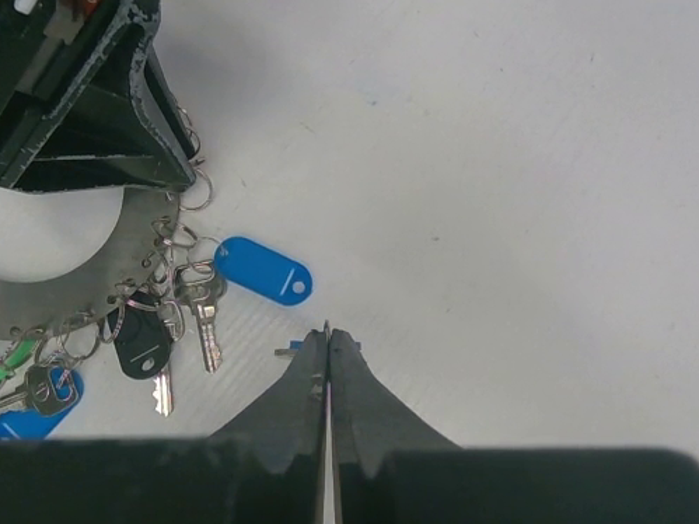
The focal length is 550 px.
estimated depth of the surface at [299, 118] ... 27.9 centimetres.
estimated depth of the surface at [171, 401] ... 24.5 centimetres.
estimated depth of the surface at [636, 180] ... 28.9 centimetres.
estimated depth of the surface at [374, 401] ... 9.5 centimetres.
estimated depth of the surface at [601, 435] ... 26.0 centimetres.
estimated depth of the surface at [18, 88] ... 15.8 centimetres.
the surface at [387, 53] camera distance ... 29.1 centimetres.
